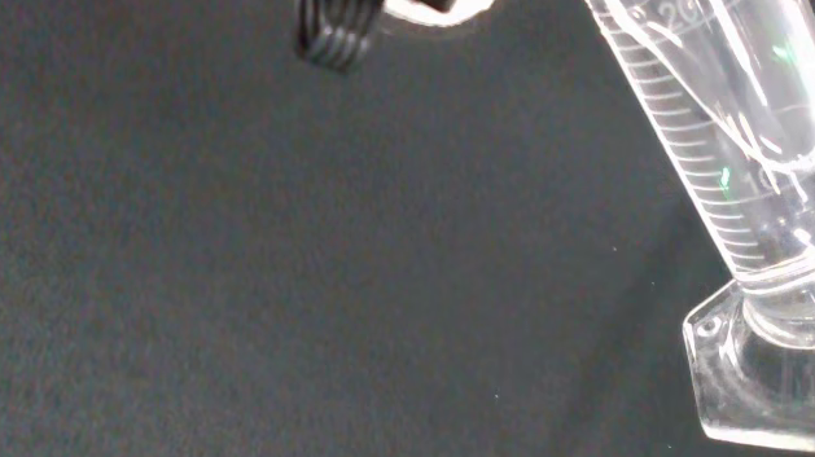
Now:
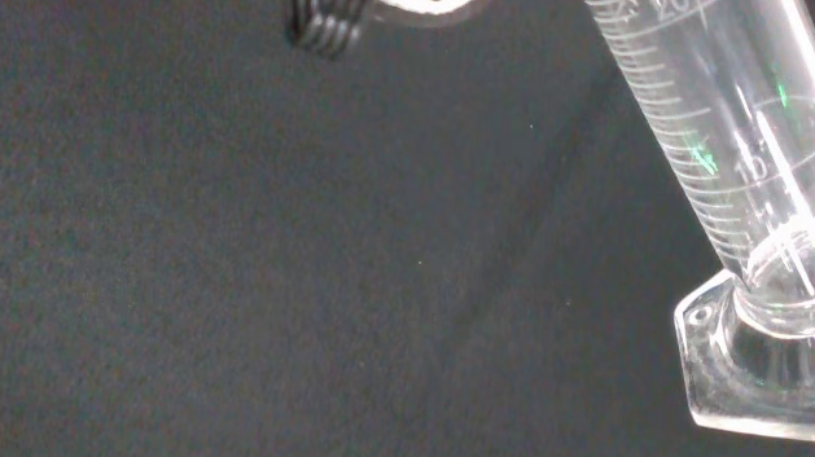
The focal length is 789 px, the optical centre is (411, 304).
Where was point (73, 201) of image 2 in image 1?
[129, 324]
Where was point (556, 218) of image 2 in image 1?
[648, 348]
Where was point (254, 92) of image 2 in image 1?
[320, 214]
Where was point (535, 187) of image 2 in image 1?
[623, 314]
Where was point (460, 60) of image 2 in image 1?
[535, 181]
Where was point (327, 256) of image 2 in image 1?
[394, 387]
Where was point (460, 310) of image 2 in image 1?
[544, 450]
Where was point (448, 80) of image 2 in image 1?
[523, 202]
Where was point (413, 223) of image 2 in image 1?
[488, 351]
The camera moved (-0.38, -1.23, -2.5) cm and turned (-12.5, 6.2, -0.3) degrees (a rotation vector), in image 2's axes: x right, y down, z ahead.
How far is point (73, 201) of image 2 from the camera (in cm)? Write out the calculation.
Match in image 1: (129, 324)
Lens distortion: small
With the camera's turn undone = (129, 324) rotated by (12.5, -6.2, 0.3) degrees = (22, 145)
Parallax in y = 145 - 201 = -56 px
Pixels from centre = 145 - 304 = -159 px
Depth = (focal length * move down - pixels from centre * move ahead) / parallax = (789 * (-1.23) - (-159) * (-2.5)) / (-56) = (-970.47 - 397.5) / (-56) = -1367.97 / (-56) = 24.4 cm
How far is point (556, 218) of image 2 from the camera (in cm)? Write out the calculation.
Match in image 1: (648, 348)
Lens distortion: small
With the camera's turn undone = (648, 348) rotated by (12.5, -6.2, 0.3) degrees = (560, 177)
Parallax in y = 177 - 218 = -41 px
Pixels from centre = 177 - 304 = -127 px
Depth = (focal length * move down - pixels from centre * move ahead) / parallax = (789 * (-1.23) - (-127) * (-2.5)) / (-41) = (-970.47 - 317.5) / (-41) = -1287.97 / (-41) = 31.4 cm
